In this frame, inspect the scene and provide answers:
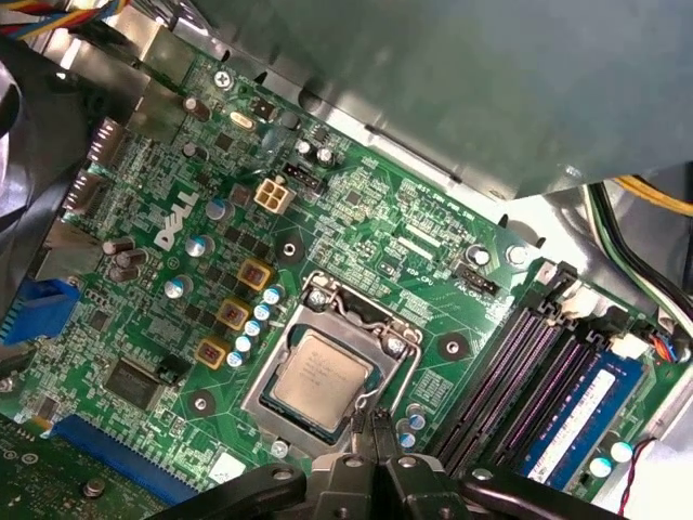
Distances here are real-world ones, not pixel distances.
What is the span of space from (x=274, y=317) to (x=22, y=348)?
10.7 cm

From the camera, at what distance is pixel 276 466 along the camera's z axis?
0.341 feet

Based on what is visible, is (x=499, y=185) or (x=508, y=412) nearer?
(x=499, y=185)

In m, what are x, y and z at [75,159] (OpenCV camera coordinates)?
(-0.077, -0.030, 0.120)

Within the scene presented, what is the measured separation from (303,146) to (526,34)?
0.345 feet

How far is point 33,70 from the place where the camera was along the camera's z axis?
98 mm

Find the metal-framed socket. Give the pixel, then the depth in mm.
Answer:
(330, 374), 169 mm

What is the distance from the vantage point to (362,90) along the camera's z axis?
0.434 ft

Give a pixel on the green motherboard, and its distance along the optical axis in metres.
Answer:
(164, 272), 0.176 metres

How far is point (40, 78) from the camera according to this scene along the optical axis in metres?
0.100

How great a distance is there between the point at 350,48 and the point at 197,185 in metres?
0.094

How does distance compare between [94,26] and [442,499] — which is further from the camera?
[94,26]

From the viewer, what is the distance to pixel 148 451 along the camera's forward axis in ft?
0.598

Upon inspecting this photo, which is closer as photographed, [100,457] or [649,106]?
[649,106]

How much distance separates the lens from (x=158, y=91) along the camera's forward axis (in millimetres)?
148

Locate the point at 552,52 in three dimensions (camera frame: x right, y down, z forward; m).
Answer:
(0.030, -0.031, 0.061)

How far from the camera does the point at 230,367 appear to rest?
0.177 meters

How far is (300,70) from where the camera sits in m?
0.152

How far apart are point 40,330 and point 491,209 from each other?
0.612ft
